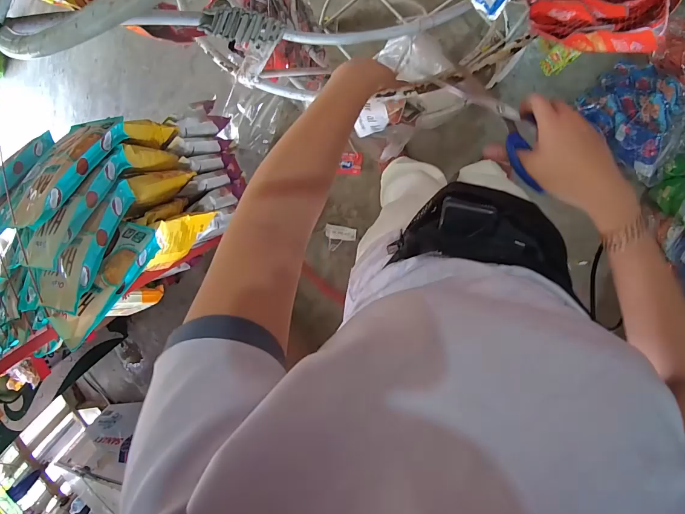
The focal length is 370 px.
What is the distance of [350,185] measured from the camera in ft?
4.427

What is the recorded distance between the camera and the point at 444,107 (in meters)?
0.736

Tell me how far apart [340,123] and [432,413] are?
280 millimetres

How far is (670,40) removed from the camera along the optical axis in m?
0.658

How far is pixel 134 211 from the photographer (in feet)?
2.447

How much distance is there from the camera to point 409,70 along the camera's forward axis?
959 mm

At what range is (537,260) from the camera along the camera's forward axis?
1.137ft

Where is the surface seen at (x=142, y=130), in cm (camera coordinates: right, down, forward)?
(-49.2, -28.4, 76.2)

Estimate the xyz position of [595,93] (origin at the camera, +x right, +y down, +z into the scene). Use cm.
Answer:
(82.0, -55.7, 94.3)

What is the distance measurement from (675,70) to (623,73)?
19.4 cm

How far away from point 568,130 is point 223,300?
312 mm

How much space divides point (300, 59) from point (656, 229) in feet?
3.955

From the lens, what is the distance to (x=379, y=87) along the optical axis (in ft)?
1.281

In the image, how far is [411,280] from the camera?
0.329m

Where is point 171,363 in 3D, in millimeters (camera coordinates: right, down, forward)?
(-104, 62, 198)

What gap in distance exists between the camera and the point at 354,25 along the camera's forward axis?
1.121 m
